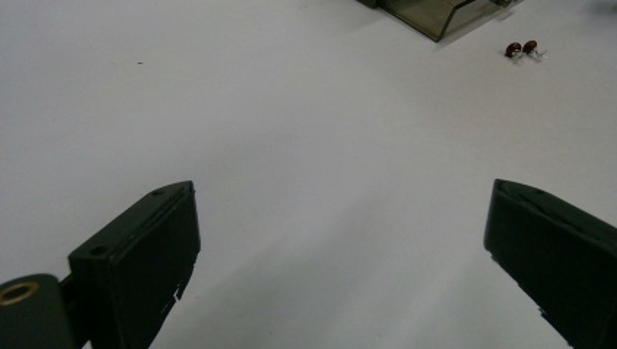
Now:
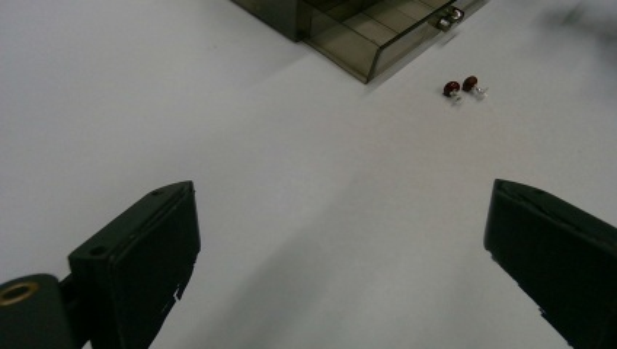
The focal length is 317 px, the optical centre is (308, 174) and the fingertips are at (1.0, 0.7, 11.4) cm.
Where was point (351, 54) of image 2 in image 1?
[423, 19]
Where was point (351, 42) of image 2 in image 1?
[424, 9]
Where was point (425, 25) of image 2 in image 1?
[487, 2]
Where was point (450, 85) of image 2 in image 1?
[513, 46]
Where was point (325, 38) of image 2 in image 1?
[400, 5]
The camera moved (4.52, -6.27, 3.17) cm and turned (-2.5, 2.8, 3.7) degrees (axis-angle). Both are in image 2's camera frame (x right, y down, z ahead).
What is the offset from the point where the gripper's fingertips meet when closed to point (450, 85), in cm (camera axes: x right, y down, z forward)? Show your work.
Match in image 1: (513, 46)
Lens distortion: small
Corrected for the turn = (513, 46) rotated by (2.5, -2.8, -3.7) degrees = (486, 21)
Disparity in y = 21 - 85 = -64 px
Pixels from centre = 21 - 174 = -153 px
Depth = (focal length · move down - pixels from centre · move ahead) / disparity = (317 · (-6.27) - (-153) · 3.17) / (-64) = (-1987.59 - (-485.01)) / (-64) = -1502.58 / (-64) = 23.5 cm
Right of the camera = (x - centre x) · depth / focal length = (450 - 308) · 23.5 / 317 = 10.5 cm
Down from the camera = (y - centre y) · depth / focal length = (85 - 174) · 23.5 / 317 = -6.6 cm
Offset = (right, down, depth) - fingertips = (10.5, -6.6, 23.5) - (1.0, 0.7, 11.4) = (9.5, -7.3, 12.1) cm
Is that point where the fingertips would close? no
